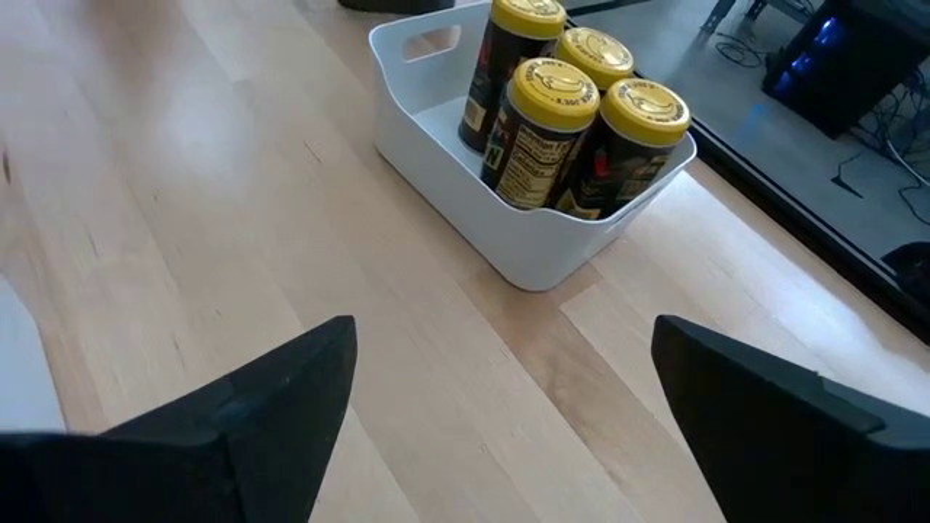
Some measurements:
* **the yellow-lidded round spice jar located at (634, 137) z-depth:** 10 inches.
* **side offset from the jaws to the yellow-lidded round spice jar located at (634, 137):** 3 inches right.
* **the lid located at (589, 50) position wrt fingertips:** 2 inches right, 3 inches up, 8 inches forward.
* **TCP advance needed to reach the white plastic tray located at (538, 241):** 6 inches.
* **wrist image vertical delta from the gripper's centerline to the yellow-lidded round spice jar located at (634, 137):** 1 inch up.
